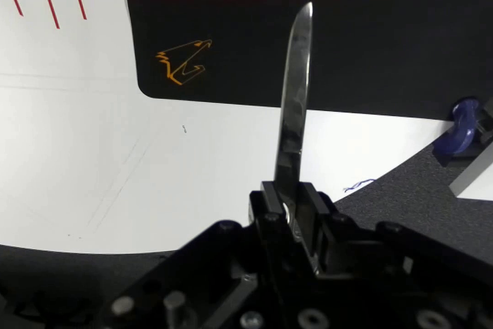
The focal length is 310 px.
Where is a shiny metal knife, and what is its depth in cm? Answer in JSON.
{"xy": [294, 97], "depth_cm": 15.1}
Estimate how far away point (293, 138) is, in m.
0.156
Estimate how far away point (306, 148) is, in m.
0.447
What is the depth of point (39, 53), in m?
0.343
